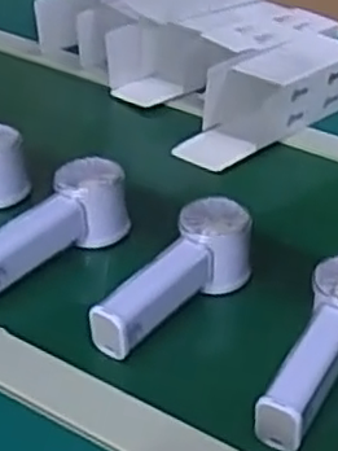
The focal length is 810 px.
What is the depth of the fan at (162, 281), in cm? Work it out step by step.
Opposite edges: (246, 208), (110, 358)
True span ≈ 15.0 cm
Span in the image = √((246 − 110)² + (358 − 208)²) = 202 px
Depth = focal length × true span / span in the image = 810 × 15.0 / 202 = 60.1 cm
